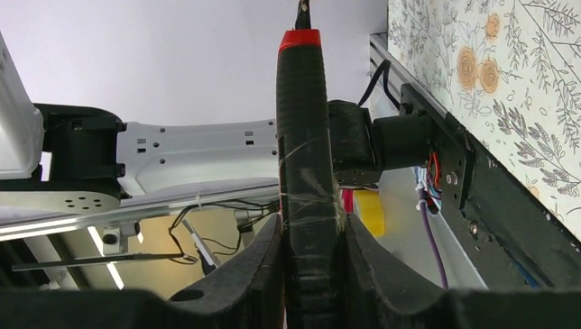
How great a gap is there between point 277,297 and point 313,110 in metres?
0.055

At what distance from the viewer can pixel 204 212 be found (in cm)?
86.2

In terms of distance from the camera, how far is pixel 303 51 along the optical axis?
0.409 feet

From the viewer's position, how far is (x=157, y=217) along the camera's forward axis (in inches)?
34.65

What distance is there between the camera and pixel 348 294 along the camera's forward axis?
0.107m

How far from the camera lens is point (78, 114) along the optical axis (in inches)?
15.42

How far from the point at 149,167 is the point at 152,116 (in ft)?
1.291

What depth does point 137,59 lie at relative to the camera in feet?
2.284

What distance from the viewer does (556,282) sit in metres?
0.259

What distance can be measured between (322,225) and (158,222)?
844 millimetres

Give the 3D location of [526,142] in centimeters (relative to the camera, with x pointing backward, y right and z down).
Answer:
(-27.4, 17.4, -1.6)

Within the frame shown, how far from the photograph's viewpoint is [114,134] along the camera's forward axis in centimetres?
39.4

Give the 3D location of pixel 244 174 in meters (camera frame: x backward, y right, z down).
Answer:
(-0.426, -0.048, 0.011)

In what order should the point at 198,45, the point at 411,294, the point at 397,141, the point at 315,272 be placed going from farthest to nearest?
the point at 198,45
the point at 397,141
the point at 315,272
the point at 411,294

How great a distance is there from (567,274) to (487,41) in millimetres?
188

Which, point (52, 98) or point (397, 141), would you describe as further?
point (52, 98)

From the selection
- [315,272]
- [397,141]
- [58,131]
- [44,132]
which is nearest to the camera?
[315,272]

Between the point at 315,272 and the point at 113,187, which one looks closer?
the point at 315,272

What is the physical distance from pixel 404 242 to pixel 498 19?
442mm

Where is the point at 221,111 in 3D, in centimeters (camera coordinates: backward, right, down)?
(-75.5, -12.9, -10.1)

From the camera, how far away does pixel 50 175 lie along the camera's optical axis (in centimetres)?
37.0

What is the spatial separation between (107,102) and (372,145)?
53.0 cm

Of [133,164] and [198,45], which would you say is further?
[198,45]
